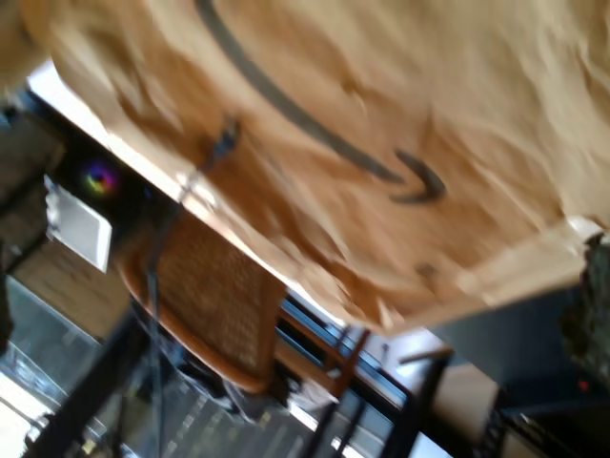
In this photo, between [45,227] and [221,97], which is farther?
[45,227]

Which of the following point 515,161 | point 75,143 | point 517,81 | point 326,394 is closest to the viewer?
point 517,81

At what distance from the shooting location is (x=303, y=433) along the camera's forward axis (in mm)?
3083

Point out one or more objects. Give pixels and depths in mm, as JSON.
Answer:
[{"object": "chair", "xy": [214, 304], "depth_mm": 1533}, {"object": "envelope", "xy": [400, 85], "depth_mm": 418}]

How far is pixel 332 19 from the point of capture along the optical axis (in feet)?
1.324

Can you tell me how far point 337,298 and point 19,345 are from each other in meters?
2.732

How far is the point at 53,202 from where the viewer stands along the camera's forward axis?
187.6 cm

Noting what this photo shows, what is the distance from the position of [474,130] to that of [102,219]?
1.552 m

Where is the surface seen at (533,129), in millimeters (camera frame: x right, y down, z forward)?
(150, -67, 381)

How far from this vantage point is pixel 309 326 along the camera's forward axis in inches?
106.04

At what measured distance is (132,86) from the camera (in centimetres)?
57.2

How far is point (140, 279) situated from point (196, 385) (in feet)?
2.817

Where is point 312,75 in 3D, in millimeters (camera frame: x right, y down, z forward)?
(7, -122, 452)

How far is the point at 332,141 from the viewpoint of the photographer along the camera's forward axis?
496mm

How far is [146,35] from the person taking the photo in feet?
1.698

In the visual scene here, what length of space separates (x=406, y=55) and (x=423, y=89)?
0.028 metres

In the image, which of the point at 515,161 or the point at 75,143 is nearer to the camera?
the point at 515,161

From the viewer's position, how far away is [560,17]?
313 mm
